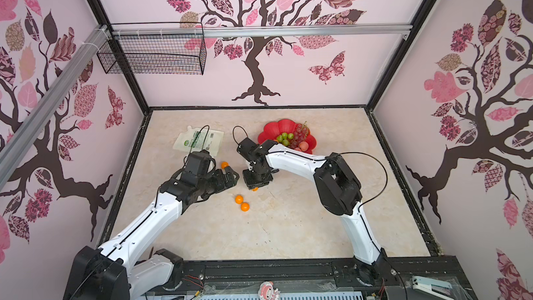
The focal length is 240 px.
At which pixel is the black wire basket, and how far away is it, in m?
(146, 54), 1.221 m
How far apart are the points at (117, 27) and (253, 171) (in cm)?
76.7
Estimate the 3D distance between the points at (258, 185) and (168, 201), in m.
0.389
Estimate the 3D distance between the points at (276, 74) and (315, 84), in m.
0.209
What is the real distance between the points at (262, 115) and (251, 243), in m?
0.609
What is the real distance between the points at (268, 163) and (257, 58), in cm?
55.1
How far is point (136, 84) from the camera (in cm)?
112.3
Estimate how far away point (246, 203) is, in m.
0.902
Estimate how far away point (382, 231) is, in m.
0.855
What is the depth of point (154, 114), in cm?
122.8
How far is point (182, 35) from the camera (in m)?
0.929
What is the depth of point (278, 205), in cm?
91.2
